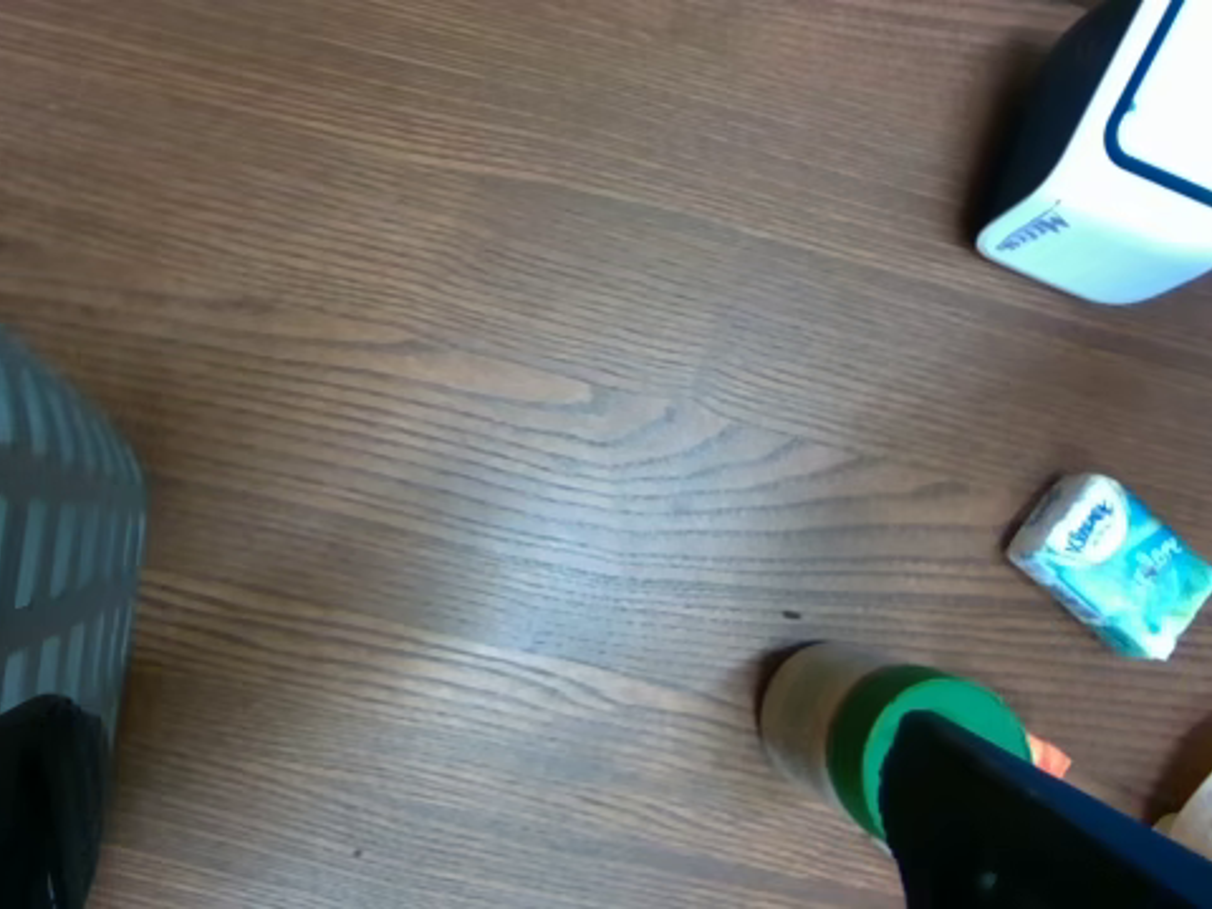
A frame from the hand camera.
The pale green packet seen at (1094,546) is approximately 5.6 cm in width.
